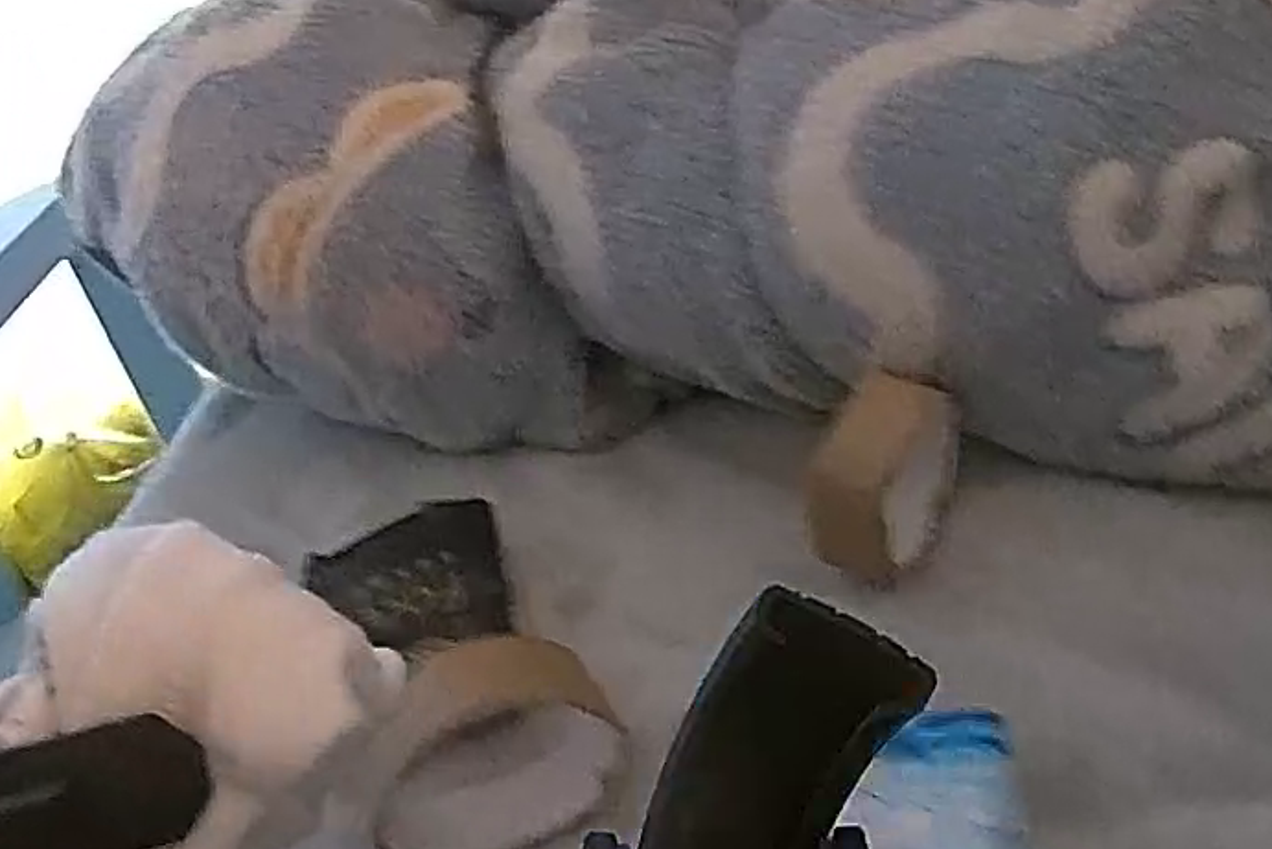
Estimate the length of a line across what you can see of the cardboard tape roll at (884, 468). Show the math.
Physical size ≈ 4.6 cm
Opposite edges: (843, 572), (919, 384)
Size in the image = √((919 − 843)² + (572 − 384)²) = 203 px
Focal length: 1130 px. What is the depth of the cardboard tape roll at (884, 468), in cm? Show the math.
Distance from the camera = focal length × physical size ÷ size in the image = 1130 × 4.6 ÷ 203 = 25.6 cm
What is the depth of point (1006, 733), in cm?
23.2
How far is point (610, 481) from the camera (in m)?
0.33
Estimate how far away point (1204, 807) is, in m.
0.21
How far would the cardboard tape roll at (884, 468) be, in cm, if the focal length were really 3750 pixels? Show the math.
Distance from the camera = focal length × physical size ÷ size in the image = 3750 × 4.6 ÷ 203 = 85.0 cm
